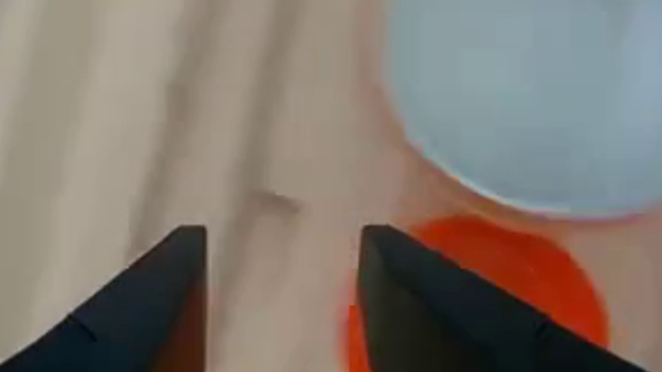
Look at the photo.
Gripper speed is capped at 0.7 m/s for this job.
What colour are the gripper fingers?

Black or very dark grey

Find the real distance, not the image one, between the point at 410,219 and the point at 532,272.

Approx. 6.2 centimeters.

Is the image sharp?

No, it's quite blurry

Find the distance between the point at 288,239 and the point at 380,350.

Approx. 28.9 centimeters.

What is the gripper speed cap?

The gripper speed is capped at 0.7 m/s.

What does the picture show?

Two dark gripper fingers reach over a pale, streaked surface with a bright orange-red rounded object and a pale blue-grey round object on the right.

